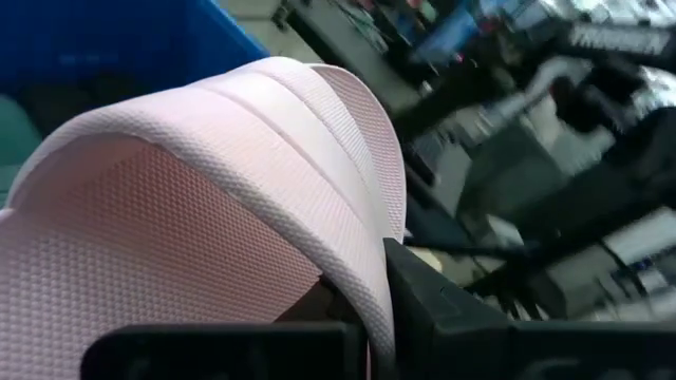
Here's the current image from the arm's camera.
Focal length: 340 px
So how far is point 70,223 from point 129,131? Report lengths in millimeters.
65

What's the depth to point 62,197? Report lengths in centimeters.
9.8

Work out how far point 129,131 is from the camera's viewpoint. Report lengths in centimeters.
6.1

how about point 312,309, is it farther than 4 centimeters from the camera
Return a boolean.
true

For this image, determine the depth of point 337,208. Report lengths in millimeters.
80

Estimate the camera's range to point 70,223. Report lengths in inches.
4.1

